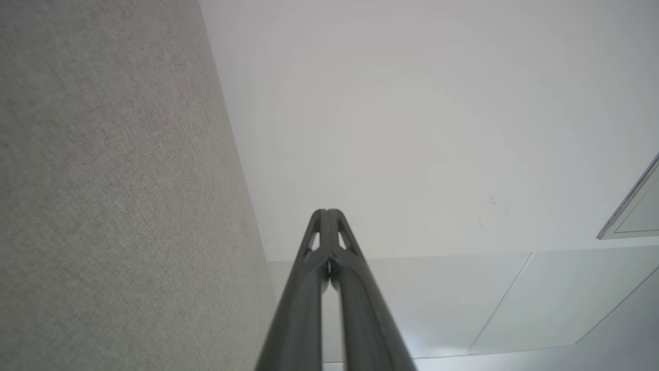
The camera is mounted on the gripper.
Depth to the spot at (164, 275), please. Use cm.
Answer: I'd estimate 20.8 centimetres.
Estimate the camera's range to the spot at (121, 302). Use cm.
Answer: It's roughly 16.7 centimetres from the lens.
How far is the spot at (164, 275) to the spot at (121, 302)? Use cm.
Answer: Just about 4.1 centimetres.
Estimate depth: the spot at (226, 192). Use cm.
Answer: It's roughly 33.1 centimetres from the lens.
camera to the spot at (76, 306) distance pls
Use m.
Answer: Estimated at 0.138 metres.
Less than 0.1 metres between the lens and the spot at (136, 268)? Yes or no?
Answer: no
